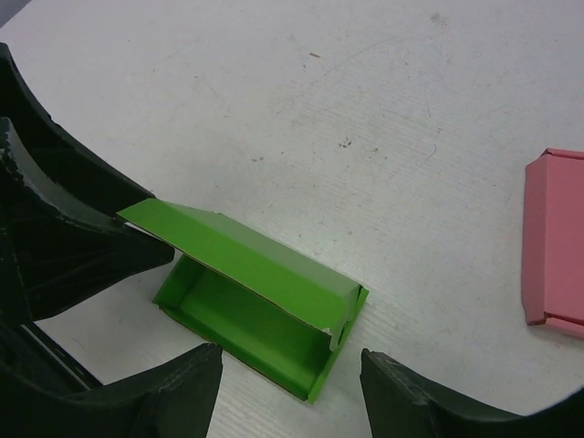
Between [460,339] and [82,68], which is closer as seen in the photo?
[460,339]

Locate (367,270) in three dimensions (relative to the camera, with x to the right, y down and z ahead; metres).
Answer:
(0.058, 0.039, 0.269)

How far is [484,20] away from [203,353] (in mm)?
395

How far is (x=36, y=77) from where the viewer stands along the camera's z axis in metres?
0.409

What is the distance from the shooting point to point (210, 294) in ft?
0.913

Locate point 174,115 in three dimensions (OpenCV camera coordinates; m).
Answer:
(-0.115, -0.102, 0.355)

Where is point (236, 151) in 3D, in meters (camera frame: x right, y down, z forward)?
(-0.049, -0.061, 0.328)

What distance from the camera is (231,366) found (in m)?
0.256

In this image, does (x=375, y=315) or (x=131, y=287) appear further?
(x=131, y=287)

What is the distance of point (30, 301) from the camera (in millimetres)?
168

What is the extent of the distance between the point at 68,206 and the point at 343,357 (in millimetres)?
191

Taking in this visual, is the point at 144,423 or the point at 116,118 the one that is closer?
the point at 144,423

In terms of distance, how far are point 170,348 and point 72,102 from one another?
0.290 m

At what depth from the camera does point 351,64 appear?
34.8 cm

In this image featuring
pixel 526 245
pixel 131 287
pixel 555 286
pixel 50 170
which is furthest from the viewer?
pixel 131 287

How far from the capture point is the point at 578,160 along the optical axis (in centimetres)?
25.1

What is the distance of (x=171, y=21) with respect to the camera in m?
0.414

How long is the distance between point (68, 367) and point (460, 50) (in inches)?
17.07

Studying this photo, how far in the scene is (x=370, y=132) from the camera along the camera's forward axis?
0.315 m

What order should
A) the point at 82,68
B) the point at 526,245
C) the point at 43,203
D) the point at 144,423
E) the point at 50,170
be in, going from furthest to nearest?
the point at 82,68
the point at 526,245
the point at 50,170
the point at 43,203
the point at 144,423

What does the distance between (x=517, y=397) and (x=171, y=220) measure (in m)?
0.236

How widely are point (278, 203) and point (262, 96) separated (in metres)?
0.118

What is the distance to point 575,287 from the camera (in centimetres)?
22.0
